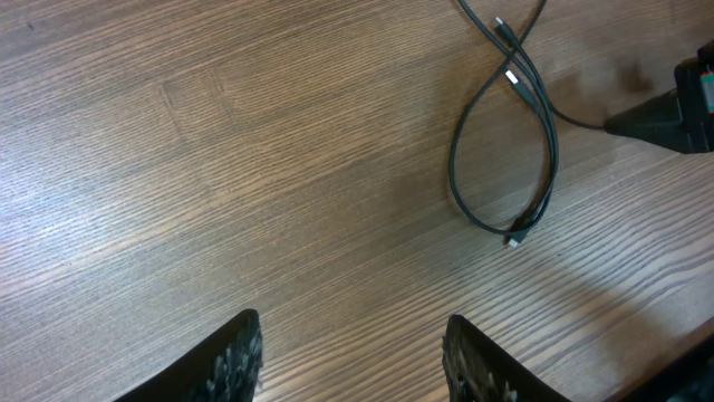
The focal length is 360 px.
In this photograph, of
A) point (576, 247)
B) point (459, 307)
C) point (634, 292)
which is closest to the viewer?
point (459, 307)

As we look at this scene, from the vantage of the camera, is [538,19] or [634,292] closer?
[538,19]

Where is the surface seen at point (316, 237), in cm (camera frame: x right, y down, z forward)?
(-3.3, 2.8, 28.8)

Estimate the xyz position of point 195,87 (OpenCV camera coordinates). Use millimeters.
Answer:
(-116, -81, 256)

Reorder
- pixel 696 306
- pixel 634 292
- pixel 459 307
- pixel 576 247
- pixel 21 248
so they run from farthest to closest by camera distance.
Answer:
pixel 696 306
pixel 634 292
pixel 576 247
pixel 459 307
pixel 21 248

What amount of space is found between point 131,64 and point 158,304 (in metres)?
0.17

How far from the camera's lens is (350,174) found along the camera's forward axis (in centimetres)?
29.1

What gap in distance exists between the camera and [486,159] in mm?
322

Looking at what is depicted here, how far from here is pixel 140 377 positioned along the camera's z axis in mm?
263

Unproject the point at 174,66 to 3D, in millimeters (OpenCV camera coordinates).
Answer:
(-128, -94, 251)

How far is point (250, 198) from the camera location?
0.893ft

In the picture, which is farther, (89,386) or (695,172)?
(695,172)

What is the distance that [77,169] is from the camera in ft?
0.79

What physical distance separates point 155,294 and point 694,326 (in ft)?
1.84

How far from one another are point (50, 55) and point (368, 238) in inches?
9.91

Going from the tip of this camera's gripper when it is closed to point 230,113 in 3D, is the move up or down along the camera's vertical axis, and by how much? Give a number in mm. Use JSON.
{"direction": "up", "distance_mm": 98}

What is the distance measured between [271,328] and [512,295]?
0.731 ft

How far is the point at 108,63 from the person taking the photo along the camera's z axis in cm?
24.1

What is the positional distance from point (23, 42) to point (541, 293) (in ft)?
1.48

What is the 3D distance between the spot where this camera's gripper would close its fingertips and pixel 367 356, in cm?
23.6

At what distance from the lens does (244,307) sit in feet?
0.91

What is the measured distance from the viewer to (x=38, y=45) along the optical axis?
230 millimetres

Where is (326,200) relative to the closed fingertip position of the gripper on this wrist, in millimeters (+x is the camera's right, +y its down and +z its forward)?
(-24, -35, 192)

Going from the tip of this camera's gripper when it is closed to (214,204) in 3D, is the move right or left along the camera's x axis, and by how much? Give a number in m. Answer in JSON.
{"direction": "left", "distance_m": 0.105}

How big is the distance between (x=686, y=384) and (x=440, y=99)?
41.9 cm

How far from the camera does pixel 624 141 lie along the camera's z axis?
0.36 metres

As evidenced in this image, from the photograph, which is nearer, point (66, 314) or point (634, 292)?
point (66, 314)
